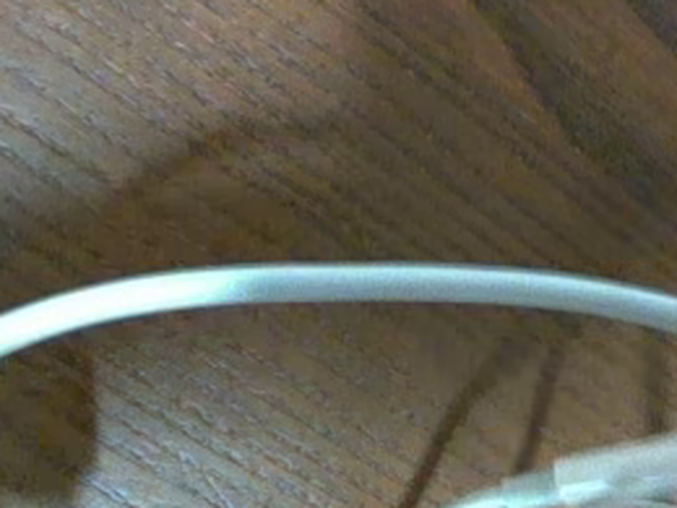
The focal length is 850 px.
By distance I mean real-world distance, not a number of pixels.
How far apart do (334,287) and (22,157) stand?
42 millimetres

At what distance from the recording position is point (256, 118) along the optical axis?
11.3cm

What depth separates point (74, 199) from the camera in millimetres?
111

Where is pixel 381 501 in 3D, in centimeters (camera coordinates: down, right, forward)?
(3.6, 0.6, 12.2)

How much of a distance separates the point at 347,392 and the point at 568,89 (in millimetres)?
53

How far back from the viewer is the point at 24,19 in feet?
0.35

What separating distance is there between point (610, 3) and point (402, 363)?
0.194 ft

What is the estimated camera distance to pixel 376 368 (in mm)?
120

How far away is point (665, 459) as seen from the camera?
129 mm

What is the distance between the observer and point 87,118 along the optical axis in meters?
0.11

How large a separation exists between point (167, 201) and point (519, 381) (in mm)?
56

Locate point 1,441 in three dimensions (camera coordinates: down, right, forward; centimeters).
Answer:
(2.5, -4.3, 11.3)

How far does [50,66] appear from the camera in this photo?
109 millimetres

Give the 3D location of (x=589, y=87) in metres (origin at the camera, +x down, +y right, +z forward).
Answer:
(-0.024, 0.036, 0.120)

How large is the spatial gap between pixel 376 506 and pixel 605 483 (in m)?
0.04

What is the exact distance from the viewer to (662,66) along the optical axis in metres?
0.12

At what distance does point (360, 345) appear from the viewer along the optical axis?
0.391 feet
